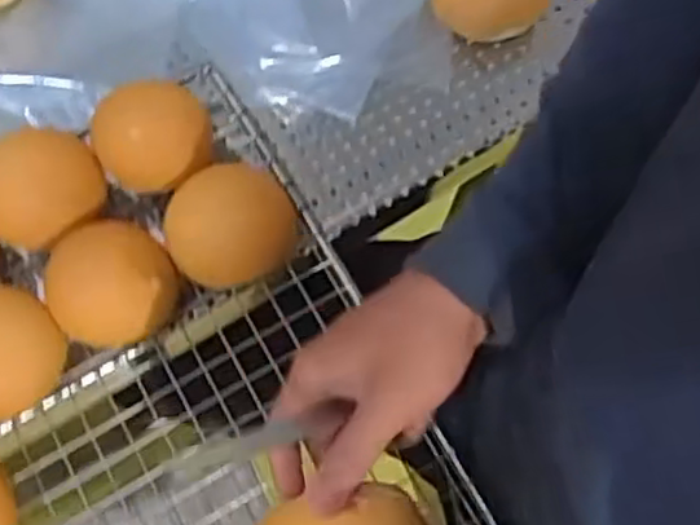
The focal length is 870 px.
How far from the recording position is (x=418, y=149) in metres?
0.621

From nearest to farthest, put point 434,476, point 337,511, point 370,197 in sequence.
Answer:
point 337,511, point 434,476, point 370,197

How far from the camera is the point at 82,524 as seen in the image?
0.506m

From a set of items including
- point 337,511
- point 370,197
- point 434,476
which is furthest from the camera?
point 370,197

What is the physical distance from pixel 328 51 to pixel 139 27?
0.147 m

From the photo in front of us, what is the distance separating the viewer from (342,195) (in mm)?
604

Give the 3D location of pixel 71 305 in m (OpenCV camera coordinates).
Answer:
(-0.167, 0.026, 0.510)

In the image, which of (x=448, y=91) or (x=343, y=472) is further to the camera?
(x=448, y=91)

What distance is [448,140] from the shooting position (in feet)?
2.049

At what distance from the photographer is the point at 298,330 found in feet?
1.807

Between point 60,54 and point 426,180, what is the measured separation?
0.294 meters

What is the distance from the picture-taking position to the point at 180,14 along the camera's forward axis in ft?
2.103

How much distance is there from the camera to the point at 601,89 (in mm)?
420

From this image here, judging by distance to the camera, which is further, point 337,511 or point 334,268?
point 334,268

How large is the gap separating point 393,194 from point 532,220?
0.206 meters

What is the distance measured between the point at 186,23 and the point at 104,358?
0.852 feet

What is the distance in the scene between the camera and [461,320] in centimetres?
39.6

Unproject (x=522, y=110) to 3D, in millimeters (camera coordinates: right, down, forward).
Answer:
(121, -108, 631)

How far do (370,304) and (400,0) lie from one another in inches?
12.20

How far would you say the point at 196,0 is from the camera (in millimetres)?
649

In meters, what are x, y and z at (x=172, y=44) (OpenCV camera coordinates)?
(-0.132, -0.161, 0.637)

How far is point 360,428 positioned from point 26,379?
23.7 centimetres

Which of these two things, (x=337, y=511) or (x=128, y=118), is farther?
(x=128, y=118)
